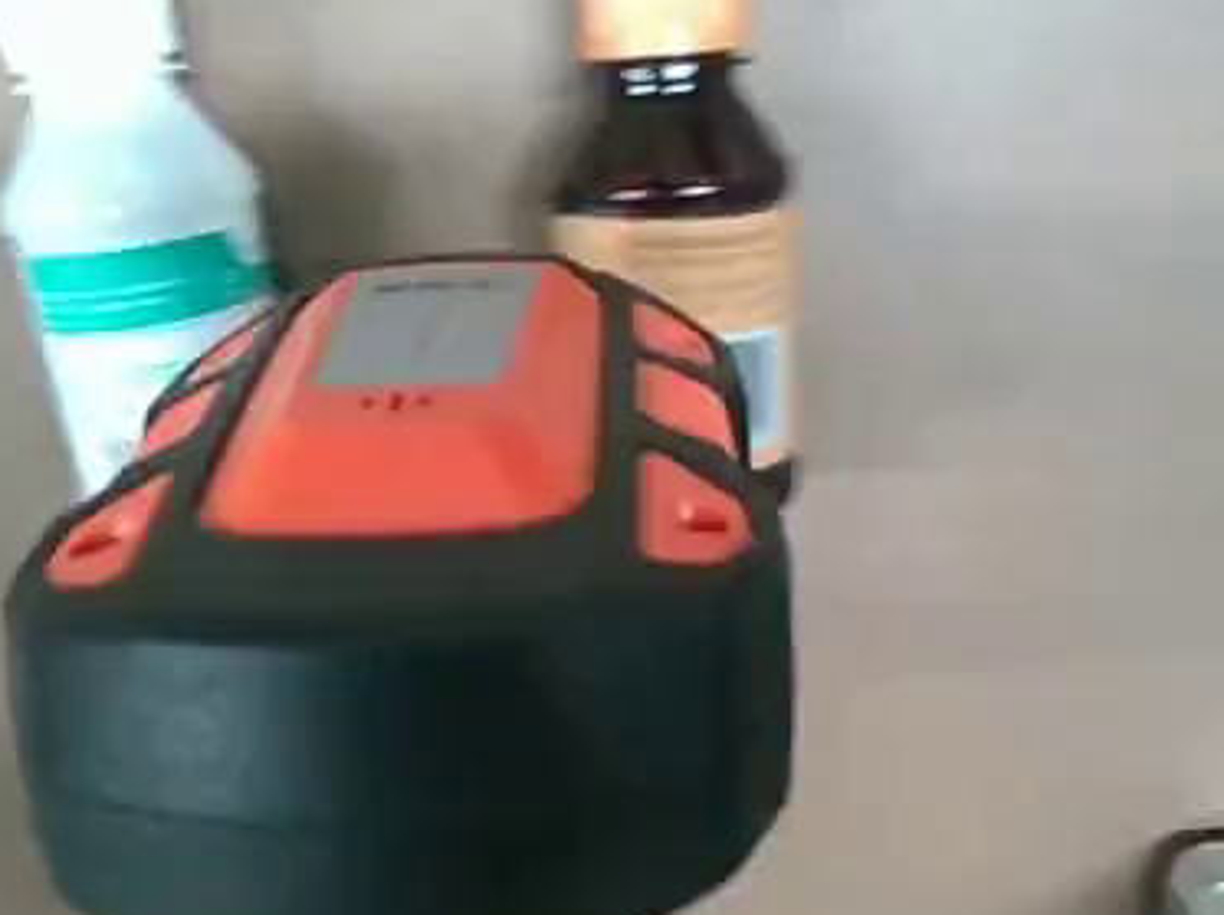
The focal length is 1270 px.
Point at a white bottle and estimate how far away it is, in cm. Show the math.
Pixel: (129, 224)
Edge pixels: (11, 244), (249, 170)
Span in the image = sqrt((249 - 11)^2 + (244 - 170)^2) = 249 px
Actual span ≈ 4.4 cm
Depth = focal length * actual span / span in the image = 1270 * 4.4 / 249 = 22.4 cm
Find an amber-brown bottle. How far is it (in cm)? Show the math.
Pixel: (667, 201)
Edge pixels: (552, 227), (788, 223)
Span in the image = sqrt((788 - 552)^2 + (227 - 223)^2) = 236 px
Actual span ≈ 4.2 cm
Depth = focal length * actual span / span in the image = 1270 * 4.2 / 236 = 22.6 cm
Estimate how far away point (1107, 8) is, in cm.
23.4
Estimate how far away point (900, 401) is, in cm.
26.8
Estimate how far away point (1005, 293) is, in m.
0.258
